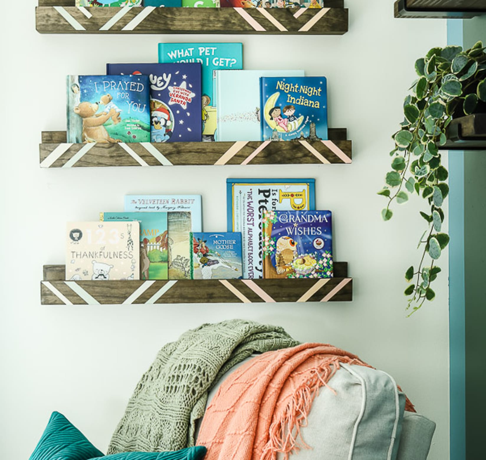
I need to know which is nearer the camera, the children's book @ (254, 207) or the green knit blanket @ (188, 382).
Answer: green knit blanket
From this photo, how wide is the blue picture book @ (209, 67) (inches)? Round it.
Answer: 8
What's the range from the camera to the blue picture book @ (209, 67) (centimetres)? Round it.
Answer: 226
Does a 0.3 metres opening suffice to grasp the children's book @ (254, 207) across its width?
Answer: Yes
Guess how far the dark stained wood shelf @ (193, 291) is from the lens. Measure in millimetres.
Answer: 2199
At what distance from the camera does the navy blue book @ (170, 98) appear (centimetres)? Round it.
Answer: 224
